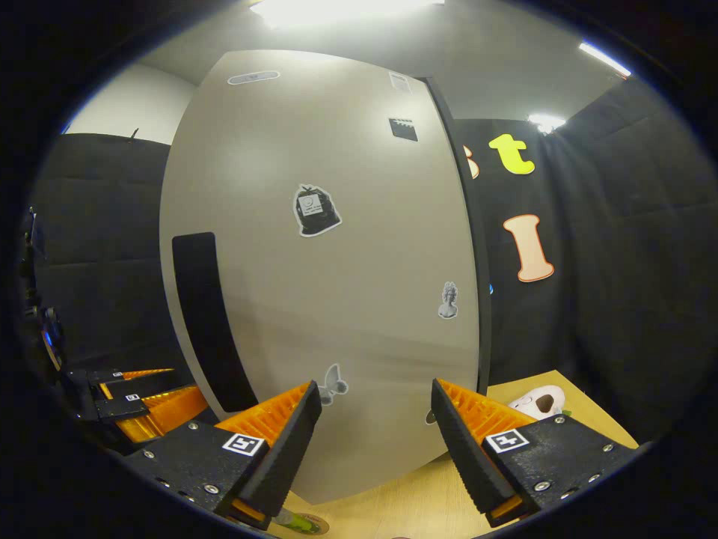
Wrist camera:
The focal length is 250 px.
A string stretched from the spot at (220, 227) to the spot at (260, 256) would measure 36 millimeters.
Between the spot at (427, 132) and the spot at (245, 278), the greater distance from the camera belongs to the spot at (427, 132).
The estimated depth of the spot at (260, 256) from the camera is 150 millimeters.
